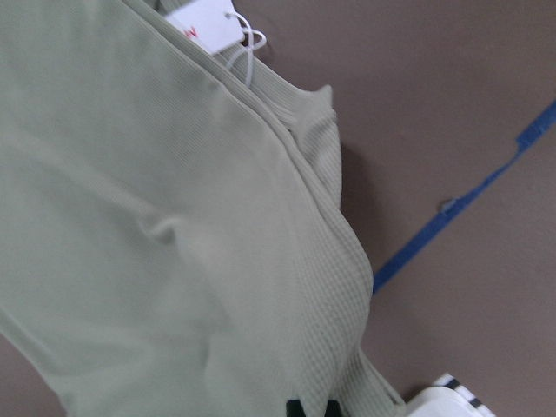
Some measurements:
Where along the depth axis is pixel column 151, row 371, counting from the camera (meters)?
0.333 meters

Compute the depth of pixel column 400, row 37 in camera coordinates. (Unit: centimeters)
26.4 centimeters

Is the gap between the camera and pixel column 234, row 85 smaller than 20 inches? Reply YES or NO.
YES

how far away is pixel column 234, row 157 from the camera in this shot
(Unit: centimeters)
29.0 centimeters

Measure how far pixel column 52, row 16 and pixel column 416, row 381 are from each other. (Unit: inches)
15.5 inches

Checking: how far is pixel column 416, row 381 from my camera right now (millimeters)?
290 millimeters

